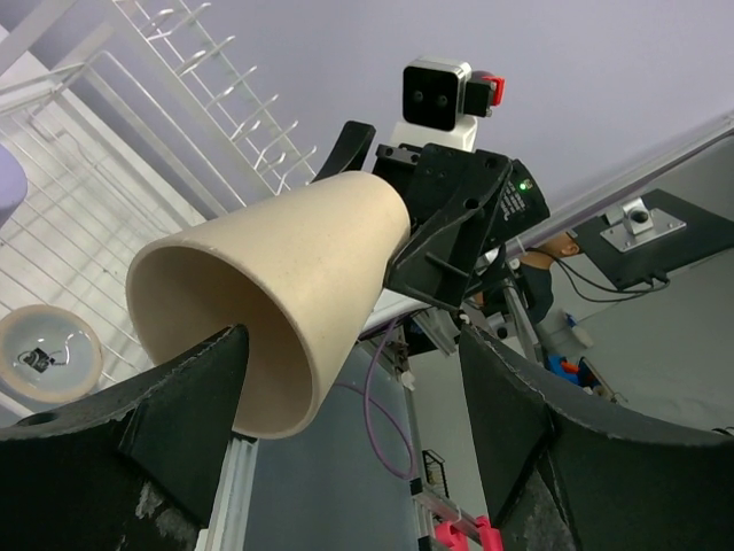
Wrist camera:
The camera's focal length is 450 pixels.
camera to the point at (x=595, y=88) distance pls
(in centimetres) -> 72.8
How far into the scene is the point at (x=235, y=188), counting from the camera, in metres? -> 0.789
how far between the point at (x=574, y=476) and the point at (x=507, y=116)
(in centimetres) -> 76.9
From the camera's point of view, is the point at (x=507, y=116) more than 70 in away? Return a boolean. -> False
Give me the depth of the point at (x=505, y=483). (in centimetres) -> 9.7
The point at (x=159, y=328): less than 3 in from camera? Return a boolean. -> False
